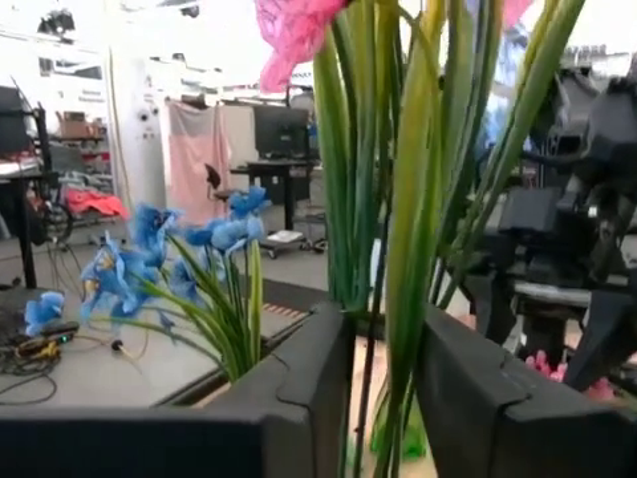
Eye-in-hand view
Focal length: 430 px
What distance is point (20,55) from the camera at? No need to be exact. -> Approximately 16 ft.
Less than 4.9 ft from the camera: is that where point (186,360) is? Reply YES or NO. -> NO.
How far are point (143,395) and point (20,55) from each other? No need to be exact. -> Approximately 15 ft.
How far is it from point (108,267) over to point (167,108)? No need to be exact. -> Approximately 18 ft.
What's the distance between point (77,250) and point (132,41)? No need to be exact. -> Approximately 8 ft.
Estimate depth: point (132,41). No need to be exact. -> Approximately 17 ft.
